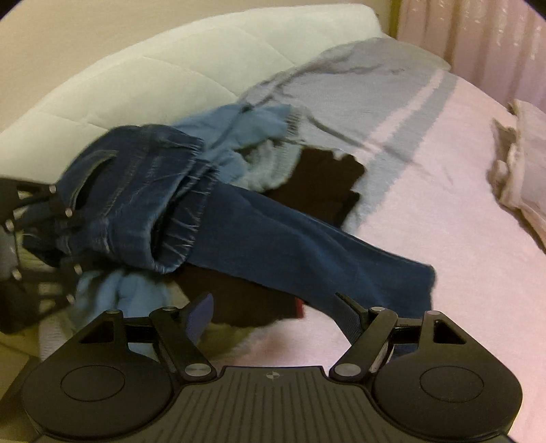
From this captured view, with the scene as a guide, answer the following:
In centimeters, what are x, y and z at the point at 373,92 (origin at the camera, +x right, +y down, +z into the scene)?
(26.3, -38.6, 55.6)

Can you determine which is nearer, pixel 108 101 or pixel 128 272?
pixel 128 272

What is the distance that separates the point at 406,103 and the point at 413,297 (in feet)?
1.746

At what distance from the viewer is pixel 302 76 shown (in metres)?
0.584

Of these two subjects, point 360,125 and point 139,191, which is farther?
point 360,125

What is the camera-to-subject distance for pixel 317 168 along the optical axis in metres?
0.402

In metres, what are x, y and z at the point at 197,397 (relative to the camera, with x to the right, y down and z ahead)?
(-0.017, 0.035, 0.048)

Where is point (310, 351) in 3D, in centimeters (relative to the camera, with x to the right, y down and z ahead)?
(4.4, 13.3, 28.3)

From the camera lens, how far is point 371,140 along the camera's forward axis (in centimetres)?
46.4

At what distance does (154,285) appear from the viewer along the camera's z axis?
0.934 feet

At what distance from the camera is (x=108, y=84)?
374 millimetres

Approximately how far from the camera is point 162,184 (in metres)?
0.285

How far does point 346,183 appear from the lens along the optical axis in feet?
1.293

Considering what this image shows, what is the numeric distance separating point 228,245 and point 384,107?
0.514 metres

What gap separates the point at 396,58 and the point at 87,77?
0.958 metres

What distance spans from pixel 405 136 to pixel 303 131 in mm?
226

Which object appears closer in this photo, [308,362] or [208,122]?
[308,362]

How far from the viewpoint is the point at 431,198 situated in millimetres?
399

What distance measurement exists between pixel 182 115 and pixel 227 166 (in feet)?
0.789

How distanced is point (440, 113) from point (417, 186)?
1.099 ft

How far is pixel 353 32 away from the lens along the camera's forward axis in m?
0.651
